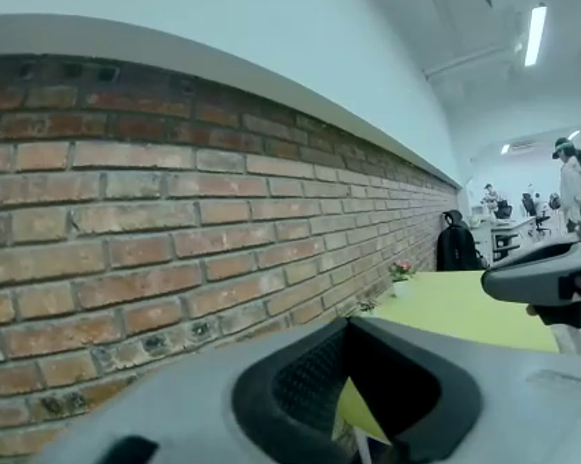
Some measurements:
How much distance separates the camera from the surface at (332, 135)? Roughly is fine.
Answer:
That's 718 millimeters.
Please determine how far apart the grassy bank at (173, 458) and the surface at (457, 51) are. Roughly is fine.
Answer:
I can't tell, because I don't see any grassy bank.
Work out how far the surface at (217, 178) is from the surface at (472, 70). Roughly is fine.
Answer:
Around 3800 millimeters, point to point.
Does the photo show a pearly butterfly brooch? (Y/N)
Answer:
N
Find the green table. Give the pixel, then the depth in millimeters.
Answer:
(479, 301), 487 millimeters
